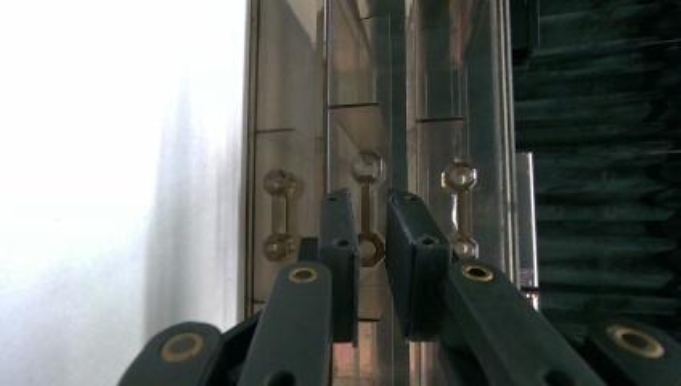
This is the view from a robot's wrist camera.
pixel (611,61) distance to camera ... 1.7 m
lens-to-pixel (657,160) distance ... 1.6 m
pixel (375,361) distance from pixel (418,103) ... 0.1 m
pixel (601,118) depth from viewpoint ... 1.7 m
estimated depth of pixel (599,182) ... 1.7 m
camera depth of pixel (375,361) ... 0.1 m
